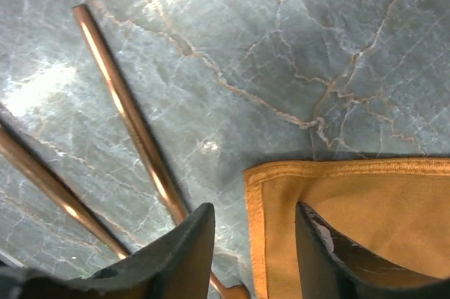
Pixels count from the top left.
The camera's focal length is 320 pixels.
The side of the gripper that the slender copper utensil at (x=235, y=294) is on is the left.
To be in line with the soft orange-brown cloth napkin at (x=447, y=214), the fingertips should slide 89 mm right.
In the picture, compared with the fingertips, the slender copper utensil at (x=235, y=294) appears lower.
